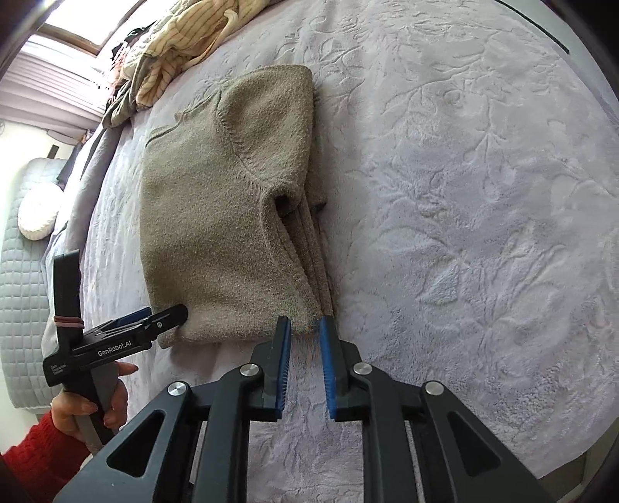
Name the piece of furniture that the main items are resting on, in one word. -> Bed
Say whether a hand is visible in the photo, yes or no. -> Yes, a hand is visible at the lower left.
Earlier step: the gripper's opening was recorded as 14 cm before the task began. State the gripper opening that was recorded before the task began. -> The recorded gripper opening was 14 cm.
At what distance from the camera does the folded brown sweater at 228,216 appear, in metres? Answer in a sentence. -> Its depth is about 0.178 metres.
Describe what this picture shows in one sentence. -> A folded brown knit garment lies on a pale, embossed bedspread in front of a gripper's open jaws, while a hand in a red sleeve holds another black gripper device at the left.
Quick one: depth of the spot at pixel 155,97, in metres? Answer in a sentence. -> It's roughly 0.376 metres from the lens.
